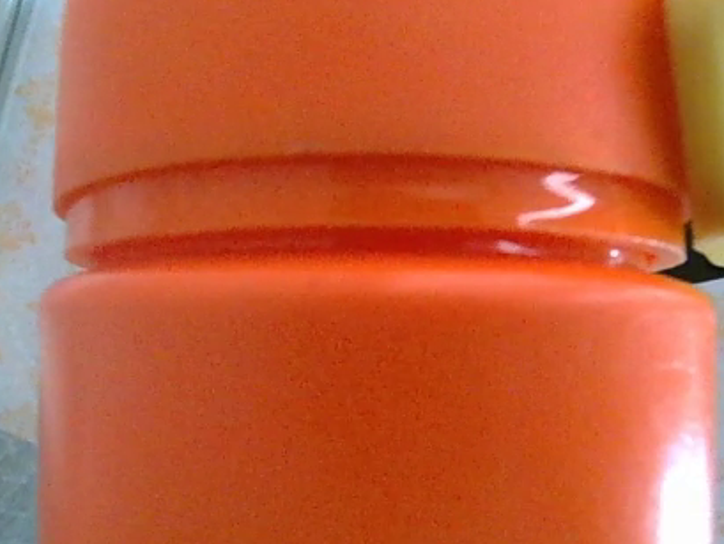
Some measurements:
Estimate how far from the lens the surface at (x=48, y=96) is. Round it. Maybe 64 cm.
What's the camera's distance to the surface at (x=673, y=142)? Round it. 6 cm, roughly.
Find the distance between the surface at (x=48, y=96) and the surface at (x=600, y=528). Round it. Approximately 69 cm.
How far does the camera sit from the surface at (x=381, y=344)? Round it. The depth is 5 cm.
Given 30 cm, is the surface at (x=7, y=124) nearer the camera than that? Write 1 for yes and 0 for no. 0
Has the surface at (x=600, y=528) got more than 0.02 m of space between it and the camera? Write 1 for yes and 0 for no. 1
